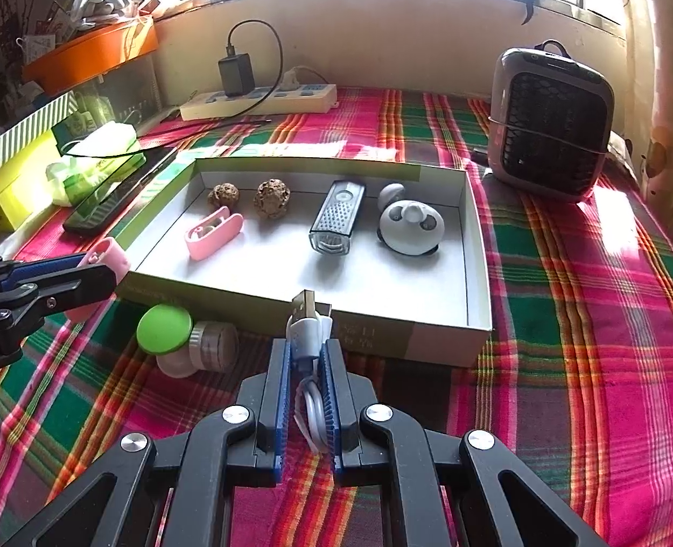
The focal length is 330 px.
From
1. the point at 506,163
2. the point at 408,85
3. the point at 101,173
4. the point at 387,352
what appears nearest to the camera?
the point at 387,352

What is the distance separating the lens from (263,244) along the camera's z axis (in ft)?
0.777

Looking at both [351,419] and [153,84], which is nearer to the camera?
[351,419]

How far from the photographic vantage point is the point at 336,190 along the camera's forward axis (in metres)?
0.241

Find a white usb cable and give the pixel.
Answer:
[307,336]

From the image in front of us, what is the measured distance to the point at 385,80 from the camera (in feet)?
1.621

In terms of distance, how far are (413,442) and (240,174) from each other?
0.872 feet

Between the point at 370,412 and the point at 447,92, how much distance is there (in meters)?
0.560

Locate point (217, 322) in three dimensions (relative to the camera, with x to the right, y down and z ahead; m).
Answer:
(-0.062, 0.026, 0.166)

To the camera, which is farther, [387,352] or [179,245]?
[179,245]

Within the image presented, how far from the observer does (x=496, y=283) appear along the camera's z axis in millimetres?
204

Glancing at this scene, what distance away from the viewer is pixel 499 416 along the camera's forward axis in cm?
14.4

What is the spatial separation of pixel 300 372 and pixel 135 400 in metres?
0.113

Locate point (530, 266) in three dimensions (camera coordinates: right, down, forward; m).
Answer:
(0.142, -0.004, 0.212)

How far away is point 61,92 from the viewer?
0.353m

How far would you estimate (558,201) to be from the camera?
0.265 metres

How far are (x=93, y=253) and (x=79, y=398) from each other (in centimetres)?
9.7

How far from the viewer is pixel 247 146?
36.0cm
